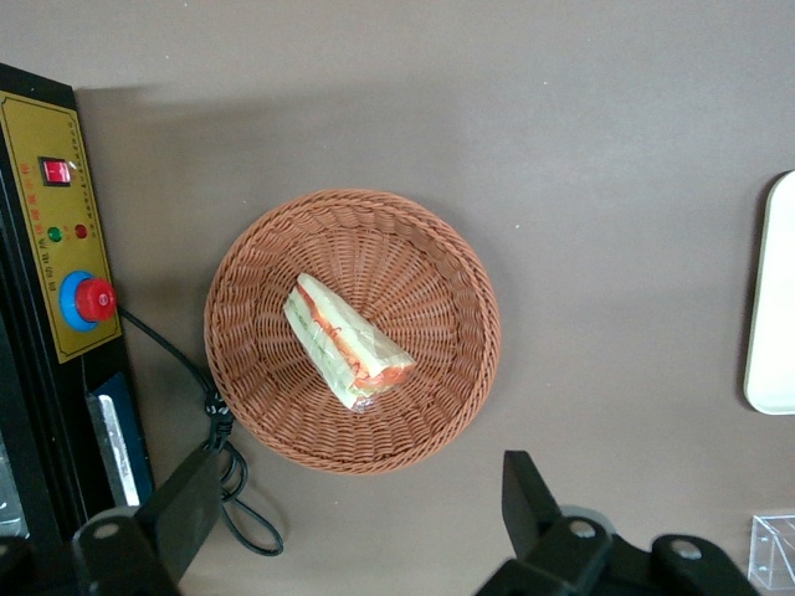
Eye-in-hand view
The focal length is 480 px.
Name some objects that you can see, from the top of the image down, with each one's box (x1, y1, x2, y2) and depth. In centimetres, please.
- black and yellow machine: [0, 65, 152, 549]; 42.1 cm
- brown wicker basket: [205, 190, 501, 474]; 49.5 cm
- wrapped sandwich: [284, 273, 415, 412]; 41.2 cm

